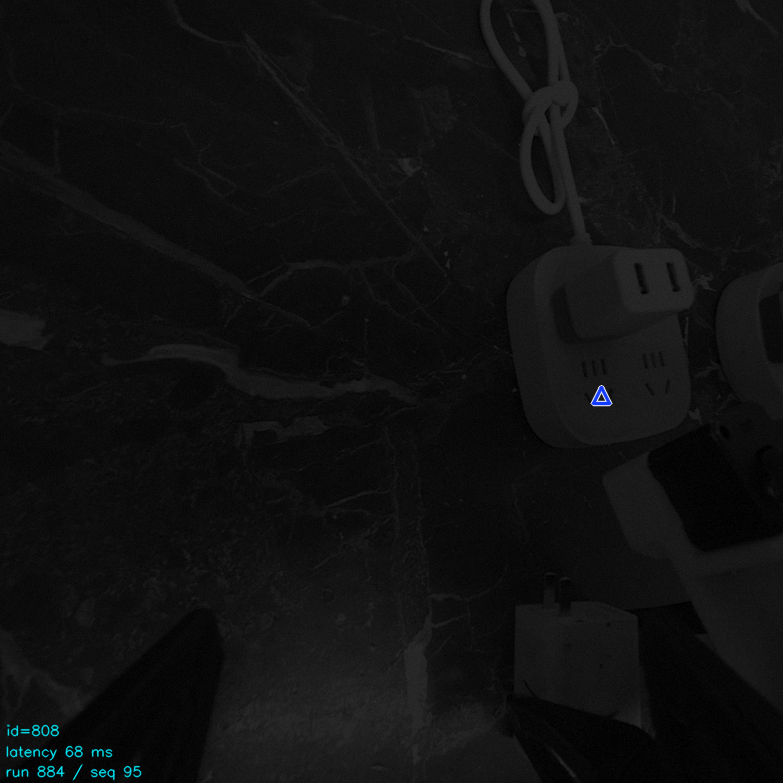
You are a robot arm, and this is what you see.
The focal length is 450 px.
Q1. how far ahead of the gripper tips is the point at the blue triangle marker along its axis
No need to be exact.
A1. 5 inches.

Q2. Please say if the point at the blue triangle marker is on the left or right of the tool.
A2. Right.

